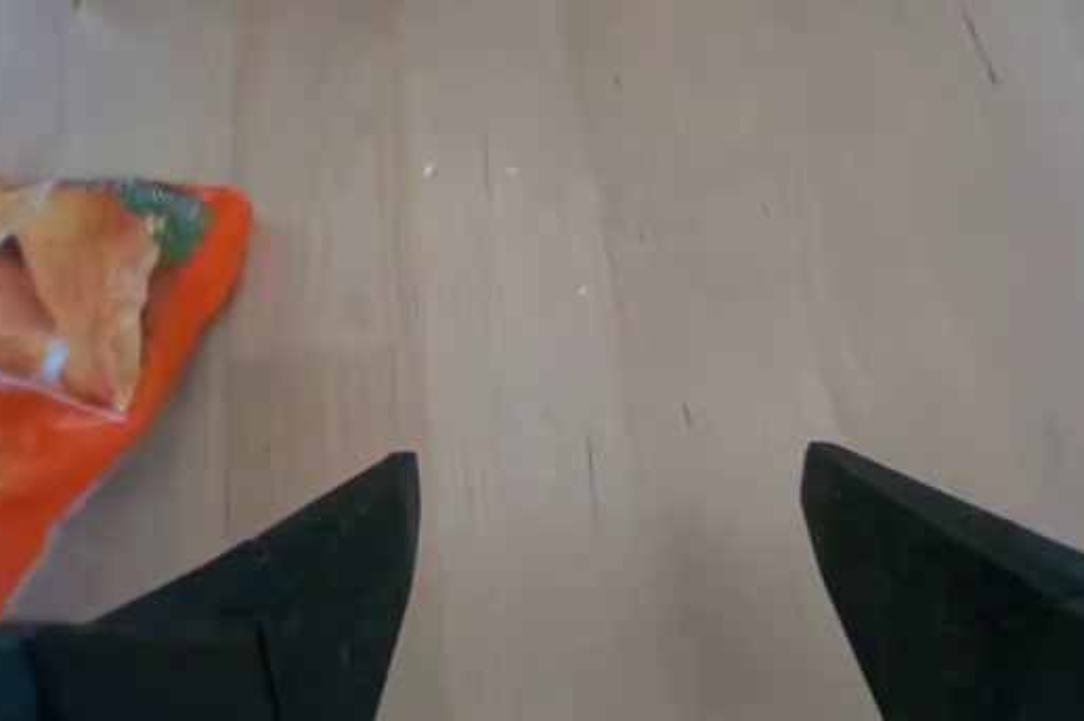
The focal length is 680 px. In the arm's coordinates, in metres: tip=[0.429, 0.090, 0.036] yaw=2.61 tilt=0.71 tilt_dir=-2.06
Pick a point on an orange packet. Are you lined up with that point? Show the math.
Orange packet: pixel (13, 399)
Going straight down, the gripper lands at: (594, 526)
Error right in the picture ≈ -0.111 m
Error up in the picture ≈ 0.019 m
Picture right, in the arm's axes = (cos(yaw), sin(yaw)) = (cos(2.61), sin(2.61)) = (-0.862, 0.507)
Picture up, in the arm's axes = (-sin(yaw), cos(yaw)) = (-0.507, -0.862)
Move = error right × picture right + error up × picture up = -0.111 × (-0.862, 0.507) + 0.019 × (-0.507, -0.862) = (0.086, -0.073) m
New position = tip + move = (0.429, 0.090) + (0.086, -0.073) = (0.515, 0.017) m
Length of the move = √(0.086² + (-0.073)²) = 0.113 m
Lined up (within 0.02 m)? 0.113 ≥ 0.02, so no
